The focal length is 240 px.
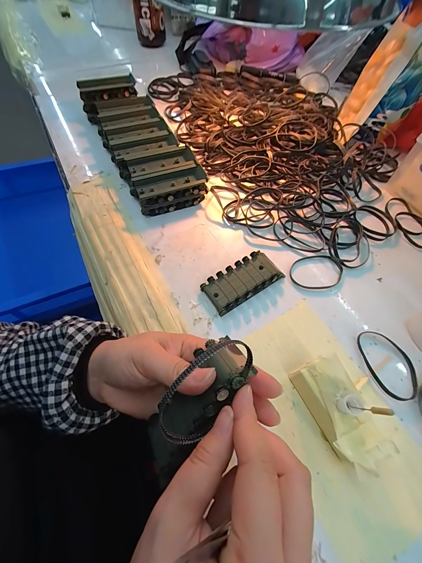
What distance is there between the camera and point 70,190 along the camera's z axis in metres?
0.361

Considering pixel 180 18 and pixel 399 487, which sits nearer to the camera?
pixel 399 487

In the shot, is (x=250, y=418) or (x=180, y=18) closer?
(x=250, y=418)

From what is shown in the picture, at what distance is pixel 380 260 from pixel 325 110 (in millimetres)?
331

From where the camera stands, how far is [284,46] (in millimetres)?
531

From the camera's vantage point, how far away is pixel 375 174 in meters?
0.402

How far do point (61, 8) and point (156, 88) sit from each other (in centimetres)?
53.3

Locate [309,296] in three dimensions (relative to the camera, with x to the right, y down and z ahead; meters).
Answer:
(0.117, 0.018, 0.286)

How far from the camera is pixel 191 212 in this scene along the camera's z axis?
1.152ft

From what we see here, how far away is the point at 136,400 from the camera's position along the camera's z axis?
19.8 cm

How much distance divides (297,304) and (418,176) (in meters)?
0.270

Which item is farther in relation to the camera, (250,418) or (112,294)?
(112,294)

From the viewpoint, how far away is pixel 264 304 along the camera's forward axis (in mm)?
278

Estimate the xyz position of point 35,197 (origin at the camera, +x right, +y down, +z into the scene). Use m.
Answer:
(-0.422, -0.202, 0.584)

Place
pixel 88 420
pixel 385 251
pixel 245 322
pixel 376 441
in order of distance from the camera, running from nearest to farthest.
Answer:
1. pixel 376 441
2. pixel 88 420
3. pixel 245 322
4. pixel 385 251

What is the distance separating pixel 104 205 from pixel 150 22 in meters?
0.571

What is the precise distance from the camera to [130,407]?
7.85 inches

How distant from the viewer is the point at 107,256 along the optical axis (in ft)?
0.966

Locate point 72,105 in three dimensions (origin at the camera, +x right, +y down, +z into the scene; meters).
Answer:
(-0.284, -0.360, 0.497)

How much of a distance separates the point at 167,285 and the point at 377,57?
1.470 feet

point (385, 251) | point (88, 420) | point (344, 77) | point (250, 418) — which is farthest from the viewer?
point (344, 77)

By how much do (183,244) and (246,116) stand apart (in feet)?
0.986

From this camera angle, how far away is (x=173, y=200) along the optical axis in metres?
0.334
